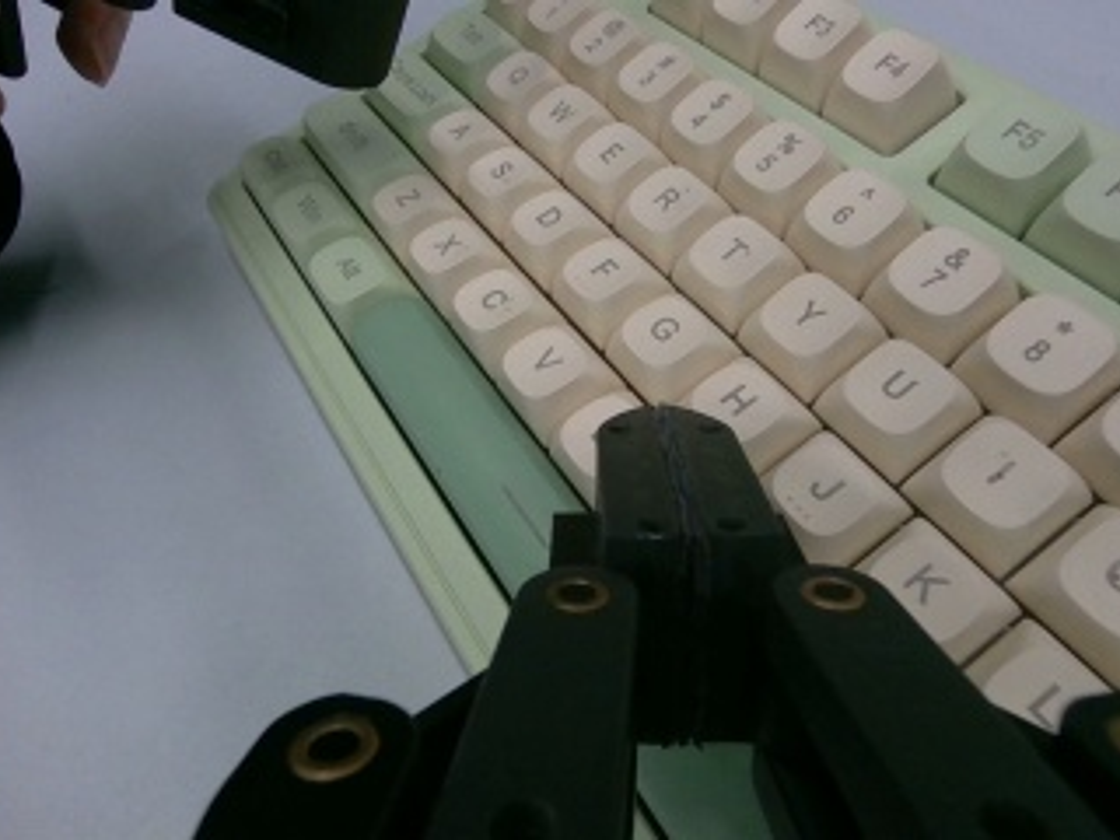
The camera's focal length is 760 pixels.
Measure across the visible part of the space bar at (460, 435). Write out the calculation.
Actual size ≈ 1.8 cm
Edges: (421, 461), (506, 406)
Size in pixels = √((506 − 421)² + (461 − 406)²) = 101 px
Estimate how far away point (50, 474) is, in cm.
18.5
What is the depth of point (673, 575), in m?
0.071
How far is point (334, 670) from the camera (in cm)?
14.3
